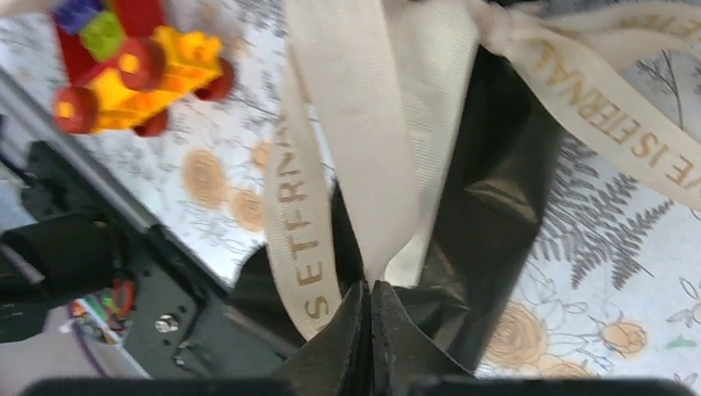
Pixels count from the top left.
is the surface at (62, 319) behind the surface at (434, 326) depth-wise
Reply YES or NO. YES.
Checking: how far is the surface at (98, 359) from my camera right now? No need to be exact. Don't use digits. Forty-four centimetres.
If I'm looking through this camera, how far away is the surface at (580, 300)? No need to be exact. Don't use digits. Twenty-three centimetres.
